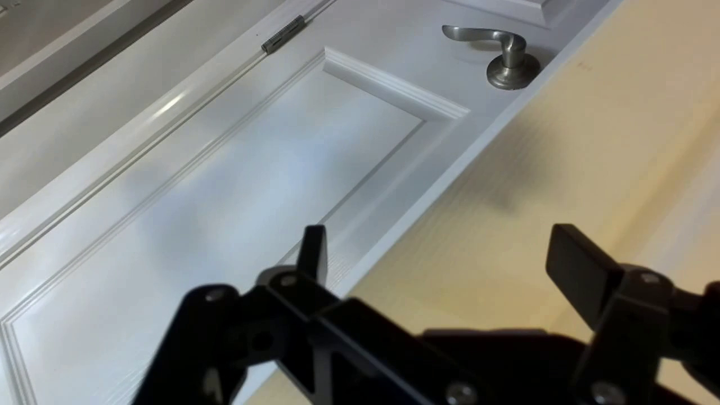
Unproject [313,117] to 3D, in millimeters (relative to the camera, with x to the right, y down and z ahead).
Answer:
(-74, -129, 620)

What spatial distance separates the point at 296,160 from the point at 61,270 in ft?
1.184

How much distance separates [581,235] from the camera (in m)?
0.146

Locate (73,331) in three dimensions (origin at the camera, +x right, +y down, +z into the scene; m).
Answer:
(-0.354, 0.157, 0.507)

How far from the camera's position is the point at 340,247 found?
47.4 cm

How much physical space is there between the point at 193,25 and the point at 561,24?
27.99 inches

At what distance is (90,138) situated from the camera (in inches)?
28.94

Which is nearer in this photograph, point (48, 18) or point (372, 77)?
point (372, 77)

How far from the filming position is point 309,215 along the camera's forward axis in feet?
1.688

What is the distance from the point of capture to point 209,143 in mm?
648

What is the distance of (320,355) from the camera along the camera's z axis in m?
0.096

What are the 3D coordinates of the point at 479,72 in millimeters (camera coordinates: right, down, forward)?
(163, -182, 577)

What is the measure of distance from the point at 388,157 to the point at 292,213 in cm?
14.3

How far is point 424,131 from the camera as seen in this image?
54.5cm

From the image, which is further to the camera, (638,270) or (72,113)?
(72,113)

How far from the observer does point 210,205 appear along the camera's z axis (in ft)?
1.873

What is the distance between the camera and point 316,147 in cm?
58.2

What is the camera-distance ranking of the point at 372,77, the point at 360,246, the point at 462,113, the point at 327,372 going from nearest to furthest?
the point at 327,372 < the point at 360,246 < the point at 462,113 < the point at 372,77

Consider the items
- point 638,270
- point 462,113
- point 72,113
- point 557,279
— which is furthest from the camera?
point 72,113

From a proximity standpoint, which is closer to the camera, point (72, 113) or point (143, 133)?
point (143, 133)

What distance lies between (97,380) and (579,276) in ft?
1.693

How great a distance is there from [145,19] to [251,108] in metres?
2.005

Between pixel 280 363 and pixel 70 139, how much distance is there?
83.1 cm
